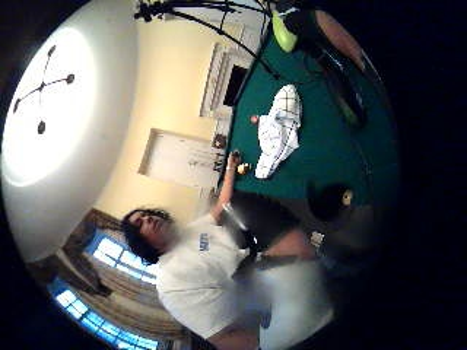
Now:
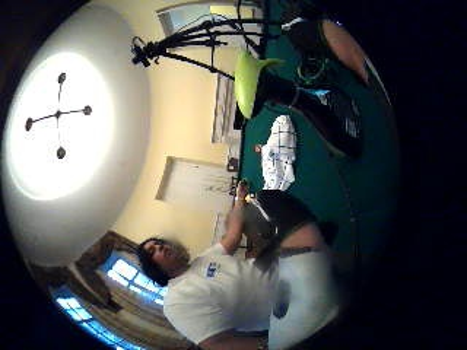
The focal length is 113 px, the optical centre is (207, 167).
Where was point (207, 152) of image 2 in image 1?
[195, 126]
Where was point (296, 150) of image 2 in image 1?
[302, 118]
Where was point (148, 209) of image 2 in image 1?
[131, 184]
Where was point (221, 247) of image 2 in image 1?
[211, 218]
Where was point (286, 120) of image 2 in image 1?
[293, 88]
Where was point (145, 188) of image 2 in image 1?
[128, 163]
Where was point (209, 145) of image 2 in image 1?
[197, 119]
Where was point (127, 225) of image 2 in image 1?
[110, 201]
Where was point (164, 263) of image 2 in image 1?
[152, 237]
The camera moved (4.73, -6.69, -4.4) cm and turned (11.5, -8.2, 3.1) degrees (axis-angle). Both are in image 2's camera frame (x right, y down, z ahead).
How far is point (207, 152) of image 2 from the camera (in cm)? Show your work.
Same point in image 1: (195, 126)
Lens distortion: small
With the camera's turn undone = (195, 126) rotated by (-11.5, 8.2, -3.1) degrees = (210, 151)
Disparity in x = 210 - 207 = 3 px, too small to triangulate
Depth by eye ≈ 344.3 cm
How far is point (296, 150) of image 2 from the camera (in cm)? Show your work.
Same point in image 1: (302, 118)
Lens distortion: too large to triangulate
Depth by eye ≈ 30.1 cm
